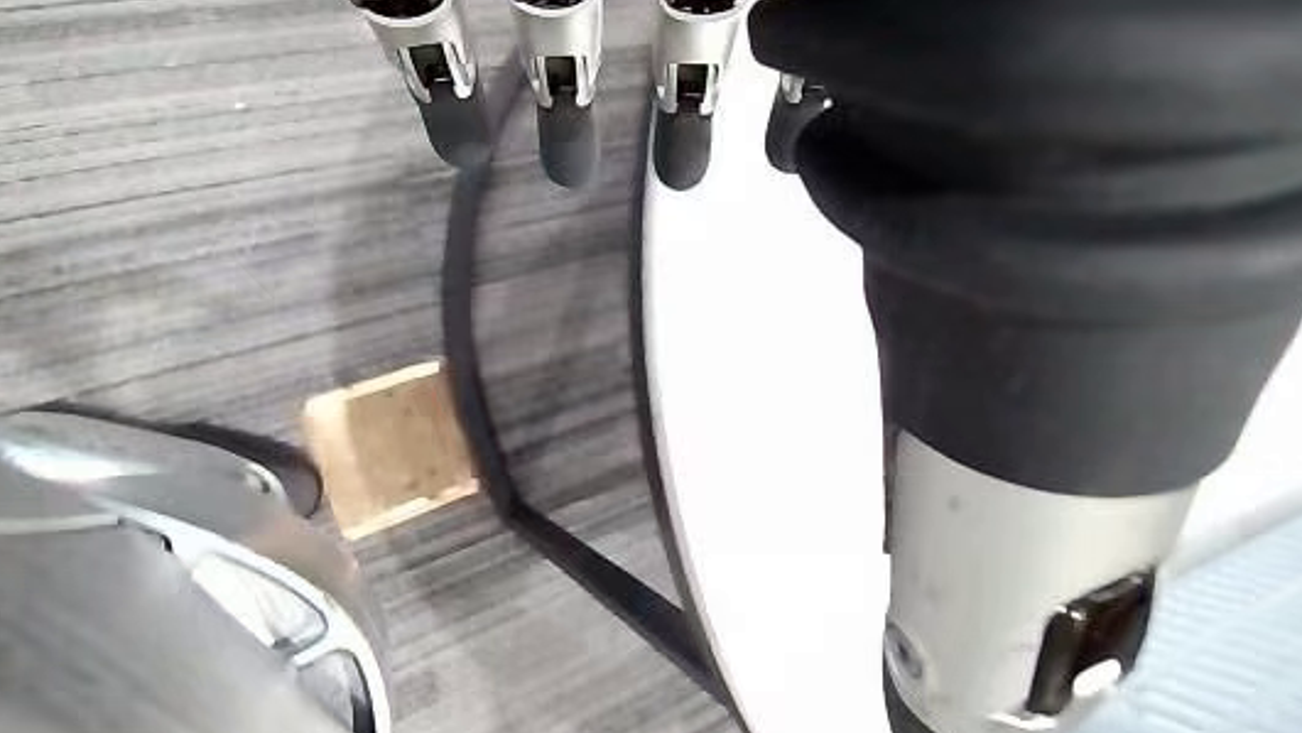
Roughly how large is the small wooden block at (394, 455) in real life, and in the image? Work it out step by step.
Actual size ≈ 11.2 cm
Opposite edges: (369, 380), (414, 515)
Size in the image = sqrt((414 - 369)^2 + (515 - 380)^2) = 142 px
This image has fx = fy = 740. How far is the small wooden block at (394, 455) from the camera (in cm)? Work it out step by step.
Depth = focal length * actual size / size in the image = 740 * 11.2 / 142 = 58.4 cm
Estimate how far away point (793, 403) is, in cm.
28.1
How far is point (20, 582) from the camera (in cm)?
15.2
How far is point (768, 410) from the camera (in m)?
0.277
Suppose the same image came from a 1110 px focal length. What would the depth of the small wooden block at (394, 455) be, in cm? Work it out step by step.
Depth = focal length * actual size / size in the image = 1110 * 11.2 / 142 = 87.5 cm
